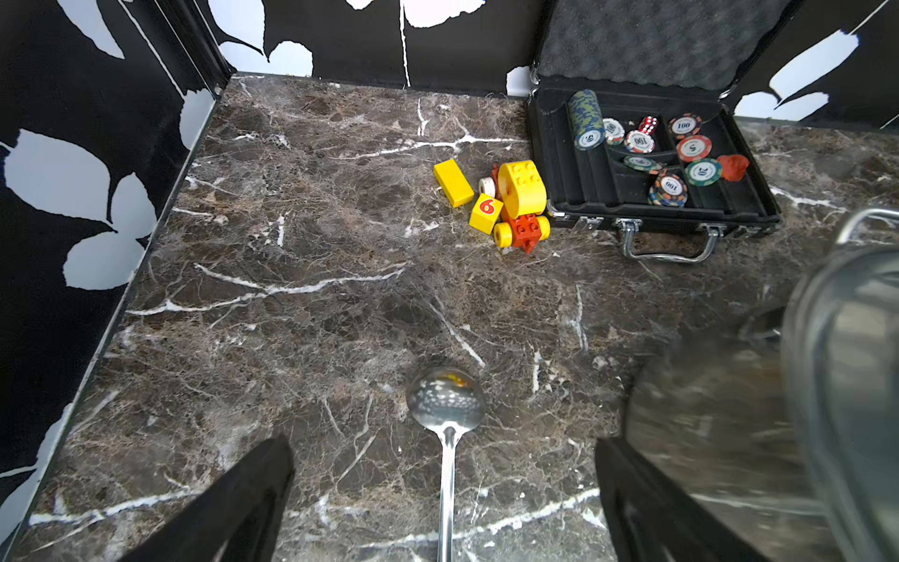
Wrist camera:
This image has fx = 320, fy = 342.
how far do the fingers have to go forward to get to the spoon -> 13.7 cm.
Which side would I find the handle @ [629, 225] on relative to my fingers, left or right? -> Right.
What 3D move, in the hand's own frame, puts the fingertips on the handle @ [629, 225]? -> Right 21.9 cm, down 3.3 cm and forward 29.0 cm.
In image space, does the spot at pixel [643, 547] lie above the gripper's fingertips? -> No.
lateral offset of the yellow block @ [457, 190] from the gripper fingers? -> Right 1.9 cm.
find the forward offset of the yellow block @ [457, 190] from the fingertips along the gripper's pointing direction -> 33.3 cm.
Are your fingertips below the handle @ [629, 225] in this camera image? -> Yes.
